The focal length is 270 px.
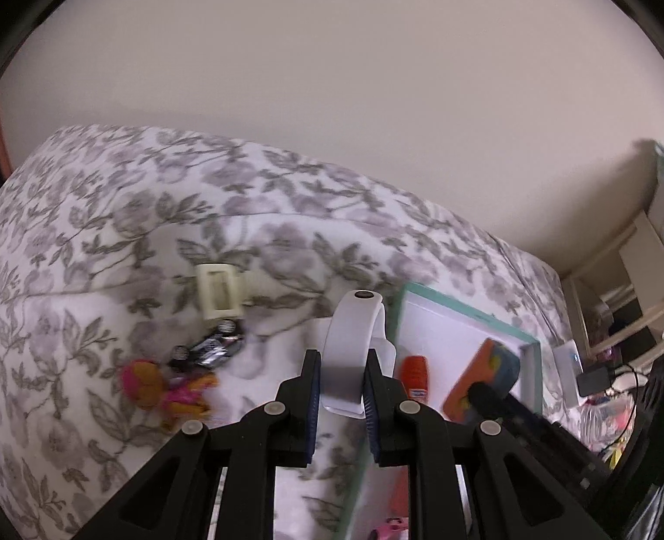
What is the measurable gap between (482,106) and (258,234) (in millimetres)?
359

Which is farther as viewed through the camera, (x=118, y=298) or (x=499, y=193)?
(x=499, y=193)

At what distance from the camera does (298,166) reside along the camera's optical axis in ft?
1.223

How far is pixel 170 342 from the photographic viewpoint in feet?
0.661

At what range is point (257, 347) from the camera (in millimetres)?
223

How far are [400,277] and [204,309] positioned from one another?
0.704 feet

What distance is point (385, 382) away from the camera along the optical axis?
0.091 metres

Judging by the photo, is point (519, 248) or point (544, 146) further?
point (519, 248)

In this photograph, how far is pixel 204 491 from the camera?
0.045 metres

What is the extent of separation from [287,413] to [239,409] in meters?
0.151

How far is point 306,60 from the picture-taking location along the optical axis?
0.954 feet

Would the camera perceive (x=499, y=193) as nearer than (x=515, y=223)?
Yes

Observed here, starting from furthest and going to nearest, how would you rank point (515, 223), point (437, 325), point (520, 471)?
point (515, 223) → point (437, 325) → point (520, 471)

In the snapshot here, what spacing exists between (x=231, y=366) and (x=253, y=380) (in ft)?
0.074

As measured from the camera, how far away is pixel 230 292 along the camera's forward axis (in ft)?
0.723

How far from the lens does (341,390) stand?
4.07 inches

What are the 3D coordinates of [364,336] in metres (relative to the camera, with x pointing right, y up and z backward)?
(0.013, -0.027, -0.108)

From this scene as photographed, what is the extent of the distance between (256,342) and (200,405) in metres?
0.077

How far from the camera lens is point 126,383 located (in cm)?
14.3

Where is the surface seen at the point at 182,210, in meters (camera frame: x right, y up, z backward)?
(-0.178, 0.073, -0.281)

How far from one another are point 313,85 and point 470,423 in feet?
1.409

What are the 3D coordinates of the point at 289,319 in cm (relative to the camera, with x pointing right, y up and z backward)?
(-4.0, -4.6, -24.5)

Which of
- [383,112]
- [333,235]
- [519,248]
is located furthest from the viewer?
[519,248]
